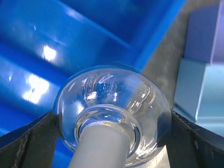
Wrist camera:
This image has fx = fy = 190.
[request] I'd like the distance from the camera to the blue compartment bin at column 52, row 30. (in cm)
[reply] Maybe 26.9 centimeters.
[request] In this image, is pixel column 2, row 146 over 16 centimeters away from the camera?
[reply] nope
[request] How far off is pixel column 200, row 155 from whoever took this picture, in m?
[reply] I'd say 0.084 meters.
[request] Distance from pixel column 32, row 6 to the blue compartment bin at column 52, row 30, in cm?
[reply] Roughly 3.8 centimeters.
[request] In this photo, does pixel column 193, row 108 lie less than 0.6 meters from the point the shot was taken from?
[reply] yep
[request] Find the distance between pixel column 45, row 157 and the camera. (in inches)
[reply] Estimated at 4.5 inches.
